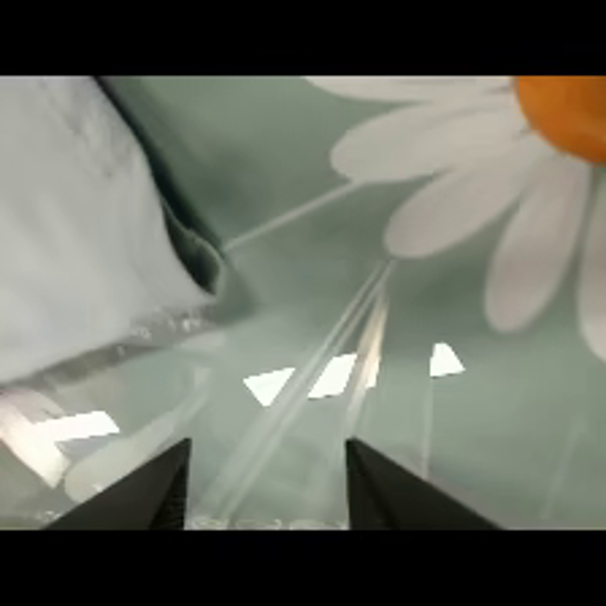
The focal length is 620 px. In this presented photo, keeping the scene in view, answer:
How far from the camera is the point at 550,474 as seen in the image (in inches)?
7.45

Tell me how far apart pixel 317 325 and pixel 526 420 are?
0.219 feet

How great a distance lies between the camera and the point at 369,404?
20.8 centimetres

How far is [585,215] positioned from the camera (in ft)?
0.43

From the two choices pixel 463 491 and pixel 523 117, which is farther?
pixel 463 491

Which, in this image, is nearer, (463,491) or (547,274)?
(547,274)

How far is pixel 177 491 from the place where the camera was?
0.567ft

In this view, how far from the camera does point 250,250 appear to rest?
0.616 feet

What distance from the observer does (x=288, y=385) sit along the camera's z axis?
223 mm

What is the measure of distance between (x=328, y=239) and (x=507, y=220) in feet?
0.15

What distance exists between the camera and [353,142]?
0.15m

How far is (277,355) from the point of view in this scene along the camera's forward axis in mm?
215

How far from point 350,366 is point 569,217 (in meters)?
0.08

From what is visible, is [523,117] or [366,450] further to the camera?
[366,450]

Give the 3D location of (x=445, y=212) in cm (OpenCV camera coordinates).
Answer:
(4.3, -3.0, 14.8)

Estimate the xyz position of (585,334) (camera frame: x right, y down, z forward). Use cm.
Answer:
(7.8, -0.1, 15.1)

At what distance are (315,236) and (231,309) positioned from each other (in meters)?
0.05

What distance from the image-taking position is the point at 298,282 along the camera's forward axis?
18.7 centimetres

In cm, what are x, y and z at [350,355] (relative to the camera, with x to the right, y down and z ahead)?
(2.8, 0.6, 19.7)

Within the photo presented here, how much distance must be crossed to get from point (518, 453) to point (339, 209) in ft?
0.31

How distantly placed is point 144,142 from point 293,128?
0.164 ft
